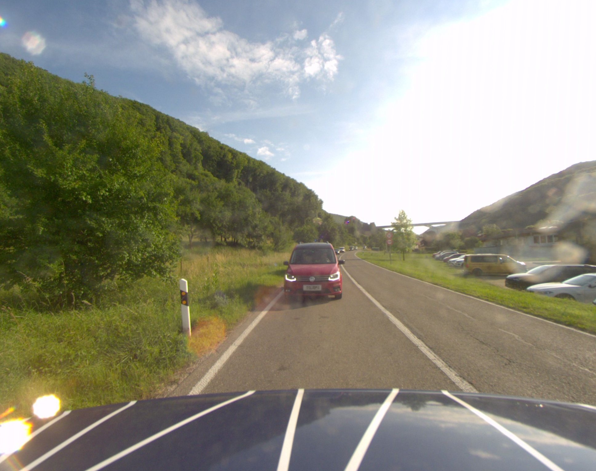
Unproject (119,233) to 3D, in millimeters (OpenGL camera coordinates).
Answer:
(-4764, 28, -7549)

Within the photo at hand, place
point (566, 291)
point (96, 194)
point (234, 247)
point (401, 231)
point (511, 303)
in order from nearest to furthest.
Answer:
point (96, 194) → point (511, 303) → point (566, 291) → point (234, 247) → point (401, 231)

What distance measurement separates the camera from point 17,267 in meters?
7.21

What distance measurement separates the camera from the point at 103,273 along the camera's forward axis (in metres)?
8.65

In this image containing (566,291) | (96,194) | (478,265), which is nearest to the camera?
(96,194)

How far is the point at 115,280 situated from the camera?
8314mm

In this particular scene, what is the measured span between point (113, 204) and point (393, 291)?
31.5 ft

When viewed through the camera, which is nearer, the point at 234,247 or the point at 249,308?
the point at 249,308

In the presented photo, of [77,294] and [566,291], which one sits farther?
[566,291]

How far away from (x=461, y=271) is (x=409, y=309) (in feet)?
87.1

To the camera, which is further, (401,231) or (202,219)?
(401,231)

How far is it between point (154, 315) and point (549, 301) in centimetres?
1282

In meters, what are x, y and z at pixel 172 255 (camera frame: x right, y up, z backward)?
(-4.19, -0.69, -9.33)

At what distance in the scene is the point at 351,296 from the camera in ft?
31.0

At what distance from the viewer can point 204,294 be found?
9.48 m

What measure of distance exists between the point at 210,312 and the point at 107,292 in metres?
3.12

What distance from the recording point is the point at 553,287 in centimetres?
1201

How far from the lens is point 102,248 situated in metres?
8.67

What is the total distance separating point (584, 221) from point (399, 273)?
2962 centimetres

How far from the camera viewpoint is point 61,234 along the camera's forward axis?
6.99 m

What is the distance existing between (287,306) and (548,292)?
1147 cm

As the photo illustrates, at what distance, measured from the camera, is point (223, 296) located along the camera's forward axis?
9.94 metres

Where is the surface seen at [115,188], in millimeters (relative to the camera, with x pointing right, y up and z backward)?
(-4832, 1231, -7536)
